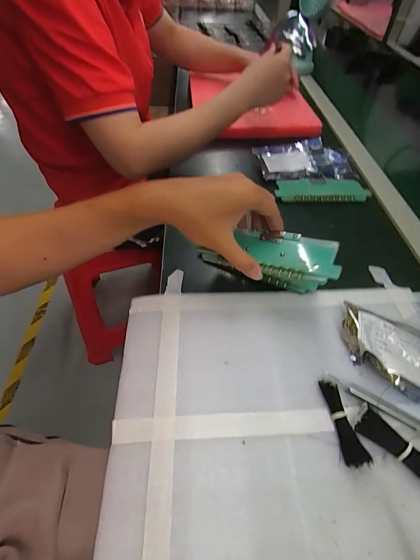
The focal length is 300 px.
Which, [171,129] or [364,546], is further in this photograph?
[171,129]

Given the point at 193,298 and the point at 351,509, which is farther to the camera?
the point at 193,298

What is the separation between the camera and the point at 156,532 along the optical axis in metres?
0.218

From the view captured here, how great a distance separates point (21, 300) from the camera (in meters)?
1.097

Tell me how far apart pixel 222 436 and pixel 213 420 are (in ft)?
0.048

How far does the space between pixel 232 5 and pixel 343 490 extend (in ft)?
6.599

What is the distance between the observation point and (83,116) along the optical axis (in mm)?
445

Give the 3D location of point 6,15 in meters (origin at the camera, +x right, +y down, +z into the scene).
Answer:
(-0.267, -0.346, 0.405)

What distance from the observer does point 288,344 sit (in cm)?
31.8

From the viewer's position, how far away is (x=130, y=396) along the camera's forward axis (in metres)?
0.283

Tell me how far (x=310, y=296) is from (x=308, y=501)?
0.664ft

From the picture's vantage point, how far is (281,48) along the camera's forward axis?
51.2cm

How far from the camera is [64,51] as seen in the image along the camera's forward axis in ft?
1.294

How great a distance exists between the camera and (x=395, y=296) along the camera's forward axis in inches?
14.07

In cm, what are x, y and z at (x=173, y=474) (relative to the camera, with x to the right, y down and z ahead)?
(-2.9, 15.6, 24.0)

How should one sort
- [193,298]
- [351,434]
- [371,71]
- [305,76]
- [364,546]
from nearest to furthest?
1. [364,546]
2. [351,434]
3. [193,298]
4. [305,76]
5. [371,71]

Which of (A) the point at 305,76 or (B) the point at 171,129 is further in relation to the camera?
(A) the point at 305,76

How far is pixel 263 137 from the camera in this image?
646 millimetres

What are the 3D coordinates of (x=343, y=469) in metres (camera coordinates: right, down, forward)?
(0.109, 0.154, 0.240)

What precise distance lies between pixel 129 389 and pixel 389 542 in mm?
236

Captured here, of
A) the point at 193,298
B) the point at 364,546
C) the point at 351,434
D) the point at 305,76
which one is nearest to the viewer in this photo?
the point at 364,546

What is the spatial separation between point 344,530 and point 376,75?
1309 mm

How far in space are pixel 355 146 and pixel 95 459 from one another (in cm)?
96.2
